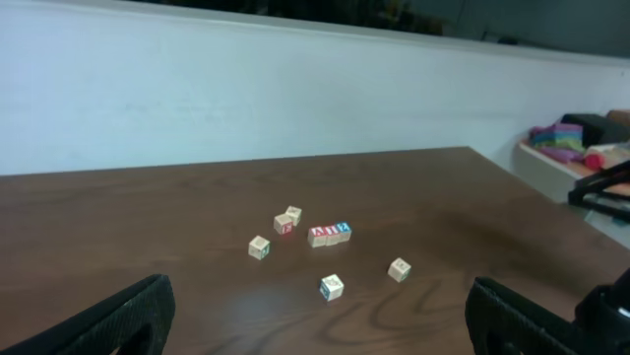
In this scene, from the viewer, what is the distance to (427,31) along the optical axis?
1.09 metres

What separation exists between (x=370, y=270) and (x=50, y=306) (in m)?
0.55

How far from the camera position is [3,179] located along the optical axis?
2.353 feet

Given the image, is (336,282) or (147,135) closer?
(336,282)

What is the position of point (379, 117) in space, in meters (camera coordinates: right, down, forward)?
(0.209, -0.202, 1.076)

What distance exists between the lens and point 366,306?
1.895 feet

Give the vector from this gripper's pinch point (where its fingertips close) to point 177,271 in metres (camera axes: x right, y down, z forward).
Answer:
(-0.253, 0.136, 0.484)

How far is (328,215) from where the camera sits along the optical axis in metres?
0.78

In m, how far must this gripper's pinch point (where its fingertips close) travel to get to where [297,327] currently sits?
0.48

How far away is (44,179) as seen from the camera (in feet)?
2.42

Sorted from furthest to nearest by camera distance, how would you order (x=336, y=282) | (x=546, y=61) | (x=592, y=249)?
(x=546, y=61) > (x=592, y=249) > (x=336, y=282)

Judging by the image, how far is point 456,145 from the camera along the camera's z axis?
50.28 inches

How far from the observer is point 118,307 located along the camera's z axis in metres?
0.07

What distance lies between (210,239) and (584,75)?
1614 millimetres

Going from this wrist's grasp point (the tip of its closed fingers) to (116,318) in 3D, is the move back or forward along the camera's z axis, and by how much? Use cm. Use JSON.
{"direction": "back", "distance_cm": 2.5}

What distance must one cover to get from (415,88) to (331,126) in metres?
0.32

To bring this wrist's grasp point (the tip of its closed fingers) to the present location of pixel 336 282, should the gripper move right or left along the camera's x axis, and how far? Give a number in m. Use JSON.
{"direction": "right", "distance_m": 0.035}

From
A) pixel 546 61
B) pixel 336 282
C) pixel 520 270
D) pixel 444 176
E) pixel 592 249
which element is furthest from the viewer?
pixel 546 61

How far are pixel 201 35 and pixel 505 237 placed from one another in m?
0.91

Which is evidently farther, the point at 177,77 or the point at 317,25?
the point at 317,25

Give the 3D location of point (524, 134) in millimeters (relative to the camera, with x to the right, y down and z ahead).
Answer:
(912, -192, 1399)

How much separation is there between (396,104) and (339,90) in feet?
0.73

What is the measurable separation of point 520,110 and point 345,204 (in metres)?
0.97

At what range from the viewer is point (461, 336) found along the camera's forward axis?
554 mm

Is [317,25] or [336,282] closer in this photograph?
[336,282]

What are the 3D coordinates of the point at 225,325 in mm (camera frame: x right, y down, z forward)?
(-146, 235, 508)

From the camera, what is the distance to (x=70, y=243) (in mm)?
597
